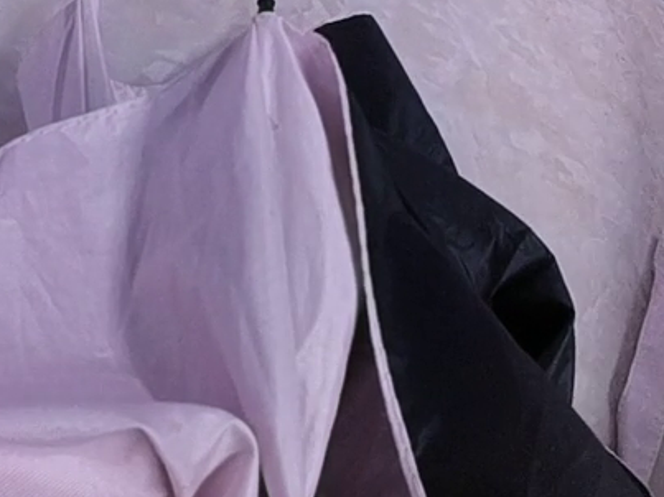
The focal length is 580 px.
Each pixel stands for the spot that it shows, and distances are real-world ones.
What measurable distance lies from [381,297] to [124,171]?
0.05m

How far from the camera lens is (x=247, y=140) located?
9.7cm

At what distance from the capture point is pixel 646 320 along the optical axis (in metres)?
0.27

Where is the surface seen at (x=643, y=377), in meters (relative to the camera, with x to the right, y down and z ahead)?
(0.154, 0.063, 0.255)

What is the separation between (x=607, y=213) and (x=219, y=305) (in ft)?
0.88

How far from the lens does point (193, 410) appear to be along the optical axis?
2.93 inches

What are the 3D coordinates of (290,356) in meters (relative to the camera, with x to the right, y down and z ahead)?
(-0.006, 0.016, 0.084)

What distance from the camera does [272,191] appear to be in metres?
0.09

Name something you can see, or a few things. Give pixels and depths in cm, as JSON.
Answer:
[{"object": "pink strap", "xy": [653, 366], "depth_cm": 26.1}]

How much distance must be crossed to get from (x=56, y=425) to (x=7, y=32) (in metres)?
0.22

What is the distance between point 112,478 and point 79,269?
0.04 meters

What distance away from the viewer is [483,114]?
0.29 metres

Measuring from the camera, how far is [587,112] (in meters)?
0.33

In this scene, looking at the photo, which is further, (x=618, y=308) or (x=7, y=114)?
(x=618, y=308)

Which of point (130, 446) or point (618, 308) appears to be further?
point (618, 308)

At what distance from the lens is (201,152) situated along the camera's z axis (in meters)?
0.10

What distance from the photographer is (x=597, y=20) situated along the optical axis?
390 millimetres

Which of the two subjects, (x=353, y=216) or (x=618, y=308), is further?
(x=618, y=308)
